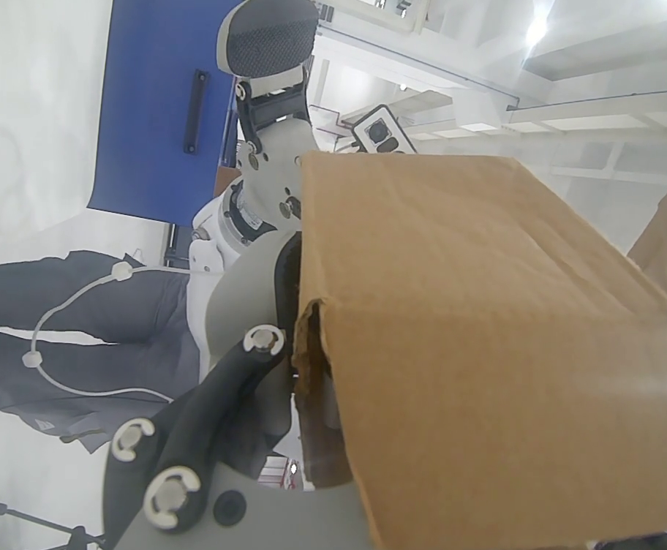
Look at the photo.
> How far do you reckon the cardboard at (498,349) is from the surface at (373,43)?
691.0 cm
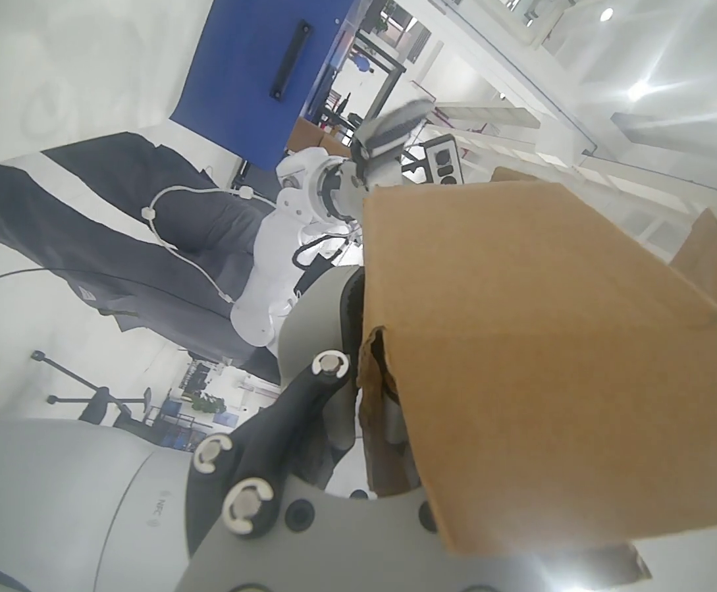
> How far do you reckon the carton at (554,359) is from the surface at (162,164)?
107.4 cm
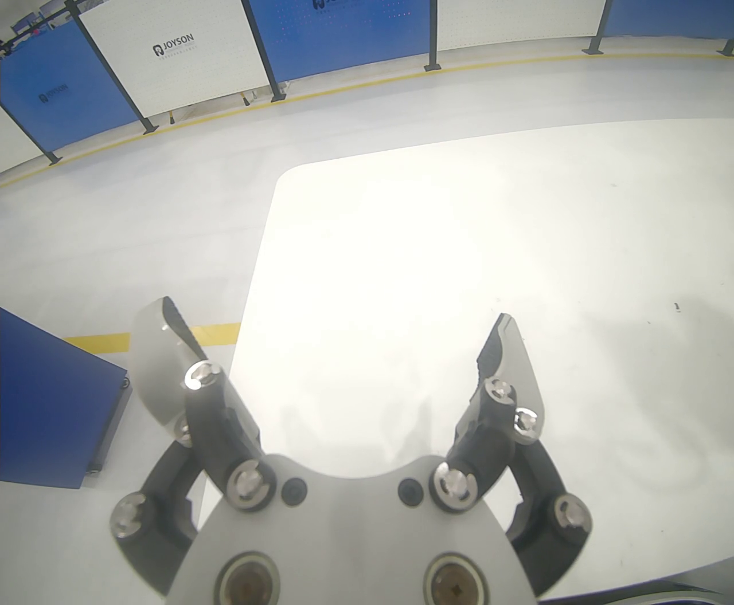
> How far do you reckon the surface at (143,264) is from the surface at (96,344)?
50.9 cm
